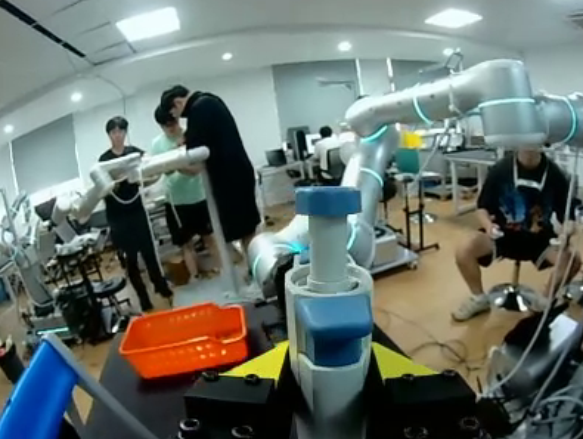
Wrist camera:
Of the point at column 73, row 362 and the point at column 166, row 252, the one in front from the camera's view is the point at column 73, row 362.
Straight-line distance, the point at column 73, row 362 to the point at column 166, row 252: 3.3 m.
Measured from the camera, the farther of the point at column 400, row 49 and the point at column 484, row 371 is the point at column 400, row 49.
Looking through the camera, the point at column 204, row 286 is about 2.6 m away.
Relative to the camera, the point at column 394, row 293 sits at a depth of 2.2 m.
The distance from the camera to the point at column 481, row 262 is 1.6 m.
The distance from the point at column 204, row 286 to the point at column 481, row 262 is 2.1 m.
